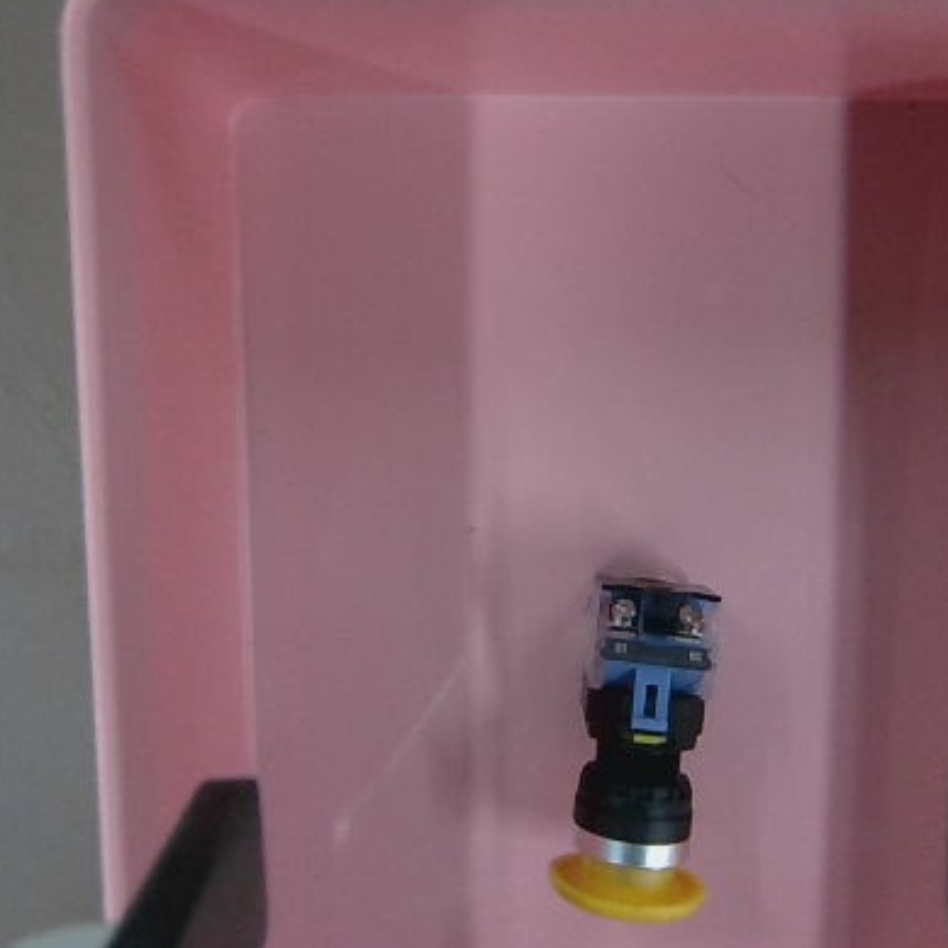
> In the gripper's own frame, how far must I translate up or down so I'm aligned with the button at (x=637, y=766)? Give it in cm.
You'd move 4.2cm down.
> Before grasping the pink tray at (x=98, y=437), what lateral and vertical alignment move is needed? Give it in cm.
Correction is 8.3cm left and 4.6cm up.
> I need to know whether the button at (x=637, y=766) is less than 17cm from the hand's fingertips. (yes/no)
Yes.
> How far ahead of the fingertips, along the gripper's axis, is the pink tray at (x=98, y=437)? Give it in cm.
Estimated 3.6cm.
